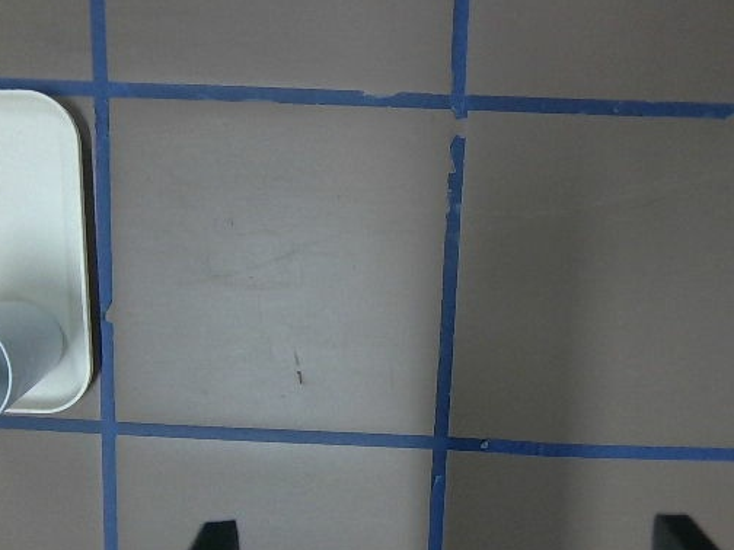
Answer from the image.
The actual distance between pixel column 13, row 15 and pixel column 610, row 293 is close to 442 mm.
Pixel column 278, row 44 is at a depth of 448 mm.
The distance from the camera to pixel column 472, row 296 is 465 mm.
In camera coordinates, pixel column 21, row 5 has a depth of 455 mm.
The distance of pixel column 278, row 44 from pixel column 491, row 117 is about 148 mm.
Relative to the camera, pixel column 491, row 117 sits at a depth of 447 mm.
